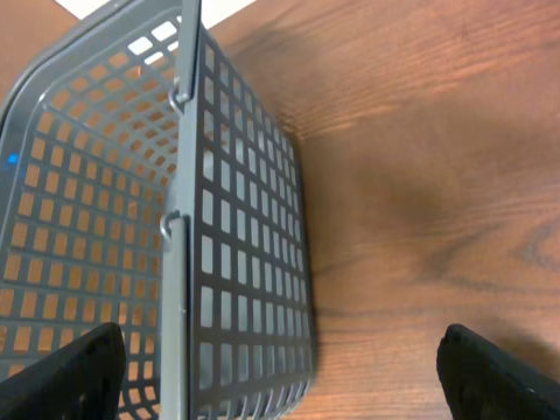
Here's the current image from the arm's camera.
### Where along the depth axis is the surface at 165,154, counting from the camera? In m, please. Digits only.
0.559

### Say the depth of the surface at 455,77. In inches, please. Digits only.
18.2

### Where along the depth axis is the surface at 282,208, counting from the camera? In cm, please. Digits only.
39.1

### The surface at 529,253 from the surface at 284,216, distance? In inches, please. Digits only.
9.6

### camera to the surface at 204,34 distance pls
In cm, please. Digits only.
30.8

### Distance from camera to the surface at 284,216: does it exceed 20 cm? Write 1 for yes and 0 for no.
1

